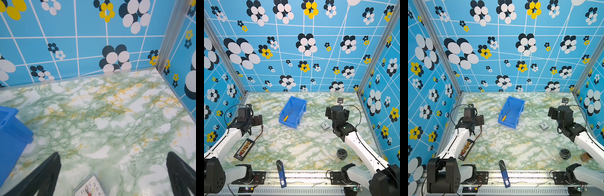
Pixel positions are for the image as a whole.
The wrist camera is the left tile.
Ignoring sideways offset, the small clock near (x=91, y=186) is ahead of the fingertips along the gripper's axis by 7.1 cm.
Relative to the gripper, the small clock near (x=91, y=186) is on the left.
